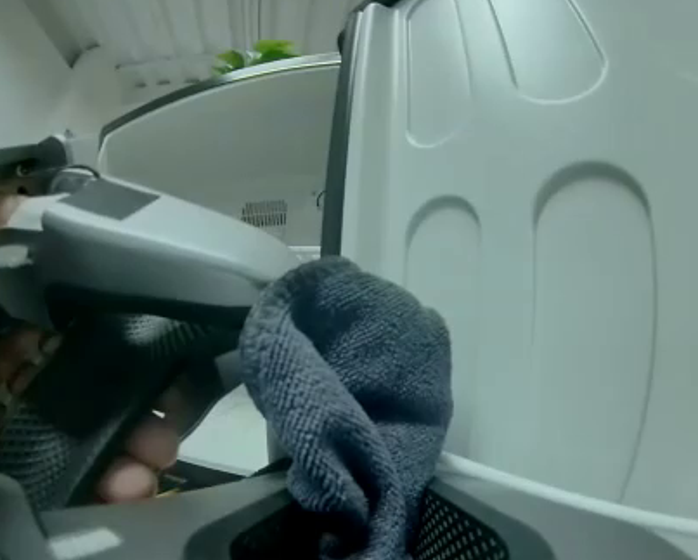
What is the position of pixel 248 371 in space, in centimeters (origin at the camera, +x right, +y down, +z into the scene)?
(-2.8, 2.4, 6.7)

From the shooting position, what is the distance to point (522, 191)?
0.09m

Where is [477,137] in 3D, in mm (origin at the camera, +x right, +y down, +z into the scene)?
(54, -65, 106)

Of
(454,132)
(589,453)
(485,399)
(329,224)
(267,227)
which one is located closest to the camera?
(589,453)

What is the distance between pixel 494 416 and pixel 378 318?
0.194 feet

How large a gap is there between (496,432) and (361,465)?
0.06 metres

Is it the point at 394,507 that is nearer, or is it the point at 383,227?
the point at 394,507

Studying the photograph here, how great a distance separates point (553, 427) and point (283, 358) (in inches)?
3.56

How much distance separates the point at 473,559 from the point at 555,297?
87 mm

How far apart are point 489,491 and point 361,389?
56 millimetres

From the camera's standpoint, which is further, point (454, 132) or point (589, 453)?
point (454, 132)

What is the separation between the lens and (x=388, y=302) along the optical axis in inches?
3.37

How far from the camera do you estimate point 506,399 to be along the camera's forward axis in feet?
0.26

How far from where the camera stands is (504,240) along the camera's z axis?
91mm

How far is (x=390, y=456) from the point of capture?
6.7cm

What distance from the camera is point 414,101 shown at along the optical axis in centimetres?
14.0

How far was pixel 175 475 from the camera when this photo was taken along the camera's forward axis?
20.5cm

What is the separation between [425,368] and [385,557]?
2.61 inches

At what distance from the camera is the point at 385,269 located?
0.441 ft

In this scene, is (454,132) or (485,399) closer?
(485,399)

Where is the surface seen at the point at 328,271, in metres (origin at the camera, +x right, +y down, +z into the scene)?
(-0.006, -0.003, 0.083)

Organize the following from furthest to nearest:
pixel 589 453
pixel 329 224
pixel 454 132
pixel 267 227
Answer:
pixel 267 227, pixel 329 224, pixel 454 132, pixel 589 453

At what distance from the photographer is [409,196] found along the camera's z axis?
0.13 metres
